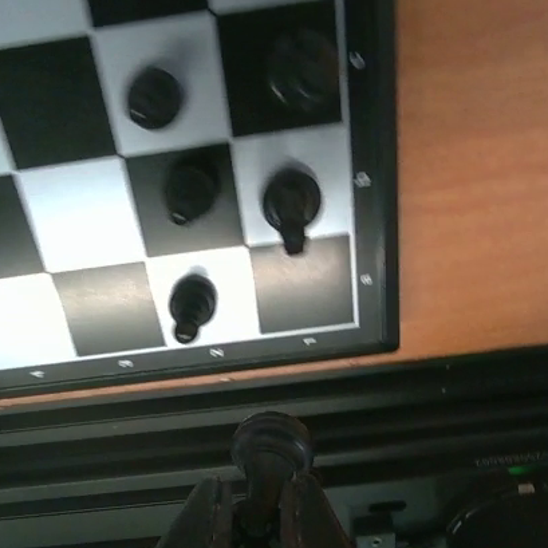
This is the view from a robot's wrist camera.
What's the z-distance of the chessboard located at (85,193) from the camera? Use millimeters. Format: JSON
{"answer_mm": 153}
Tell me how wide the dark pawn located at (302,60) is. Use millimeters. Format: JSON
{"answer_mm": 18}
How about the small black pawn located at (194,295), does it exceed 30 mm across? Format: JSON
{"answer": false}
